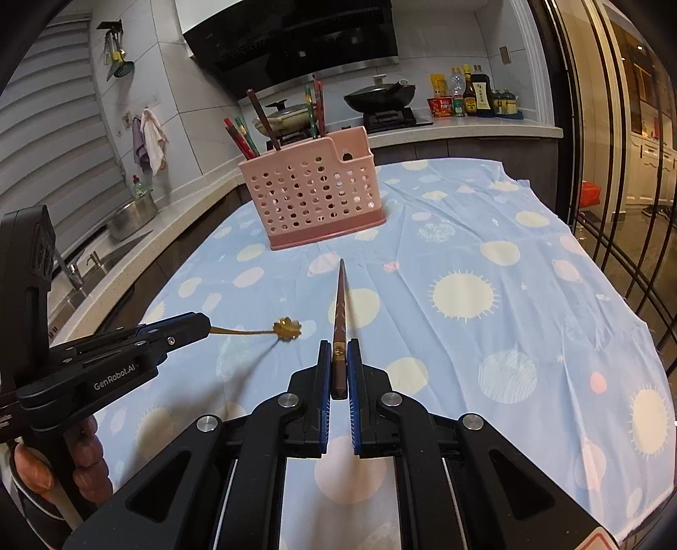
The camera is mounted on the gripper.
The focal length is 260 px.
1. What's the z-distance of the small gold spoon at pixel <287, 329> from the camera in centimetres? Tell me briefly.
Approximately 24.4 centimetres.
2. What depth does the camera see the spot at pixel <220, 157> at in centimetres? Tell me briefly.
101.7 centimetres, roughly.
3. Give the depth of the spot at pixel <253, 177> relative to the camera. I need it in centimetres. Tell me briefly.
Maybe 33.2 centimetres.
4. Range to the spot at pixel <555, 330> in centimetres? Tell me briefly.
It's 16.6 centimetres away.
5. Would you say the spot at pixel <509, 200> or the spot at pixel <521, 228> is farther from the camera? Tell me briefly.
The spot at pixel <509, 200>, I'd say.
6. Ranking the spot at pixel <484, 175> and the spot at pixel <263, 300> by distance from the camera, which comes out farther? Tell me briefly.
The spot at pixel <484, 175> is the farther one.
